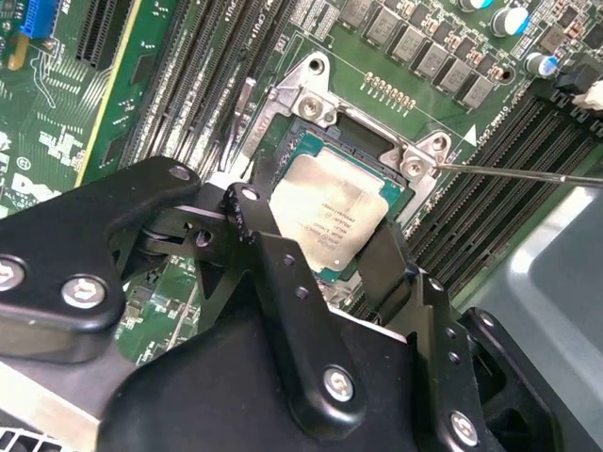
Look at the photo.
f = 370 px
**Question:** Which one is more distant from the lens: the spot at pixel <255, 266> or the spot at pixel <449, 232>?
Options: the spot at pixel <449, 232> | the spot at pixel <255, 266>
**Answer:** the spot at pixel <449, 232>

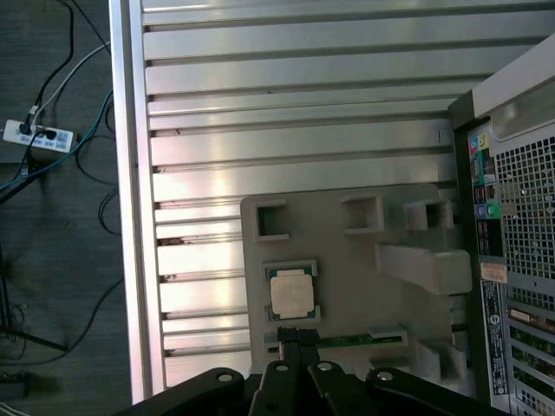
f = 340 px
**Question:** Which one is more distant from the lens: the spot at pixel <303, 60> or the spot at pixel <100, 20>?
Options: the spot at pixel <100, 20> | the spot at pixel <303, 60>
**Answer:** the spot at pixel <100, 20>

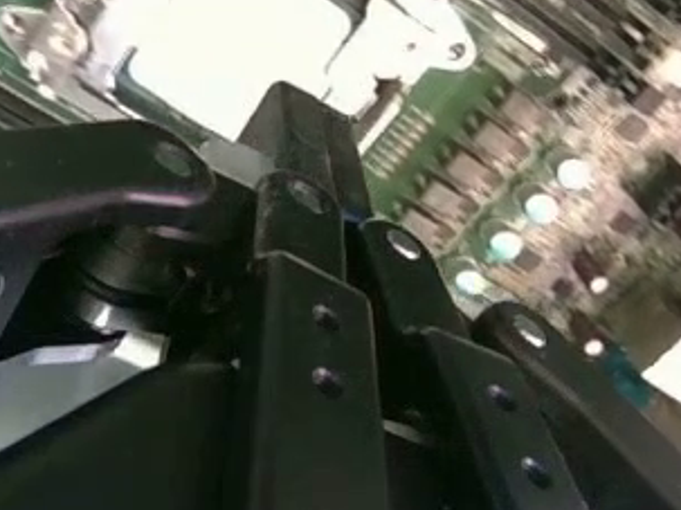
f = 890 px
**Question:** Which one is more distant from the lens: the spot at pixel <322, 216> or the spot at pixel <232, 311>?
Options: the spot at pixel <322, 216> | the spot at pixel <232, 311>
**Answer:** the spot at pixel <322, 216>

